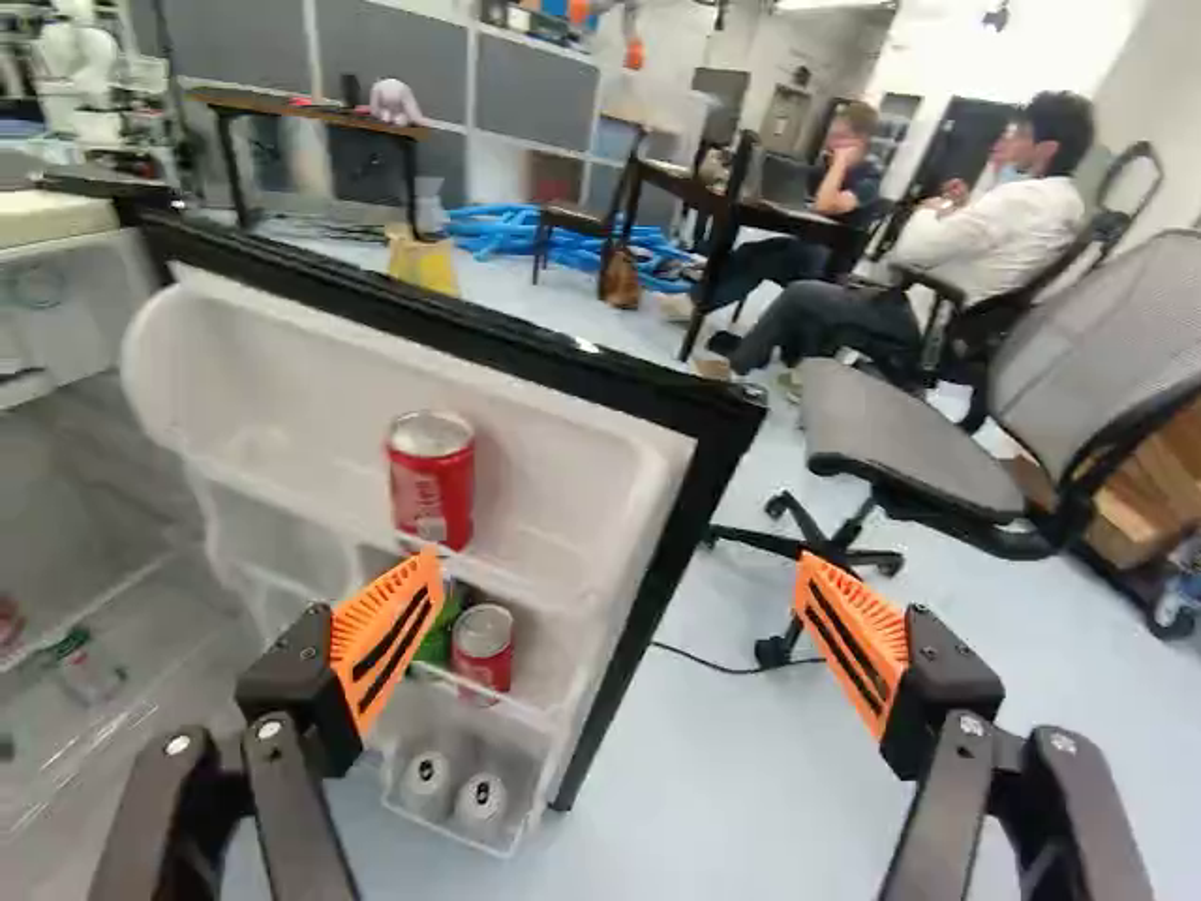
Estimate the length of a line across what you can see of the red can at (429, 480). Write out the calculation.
True size: about 5.1 cm
Edge pixels: (391, 480), (471, 480)
Size in the image = 471 - 391 = 80 px
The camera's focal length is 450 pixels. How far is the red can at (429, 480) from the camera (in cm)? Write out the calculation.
Distance = focal length * true size / size in the image = 450 * 5.1 / 80 = 28.7 cm
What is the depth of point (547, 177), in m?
3.346
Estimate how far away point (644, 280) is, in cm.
321.9
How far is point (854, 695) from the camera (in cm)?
13.7
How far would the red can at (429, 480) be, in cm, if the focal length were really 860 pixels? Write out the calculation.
Distance = focal length * true size / size in the image = 860 * 5.1 / 80 = 54.8 cm
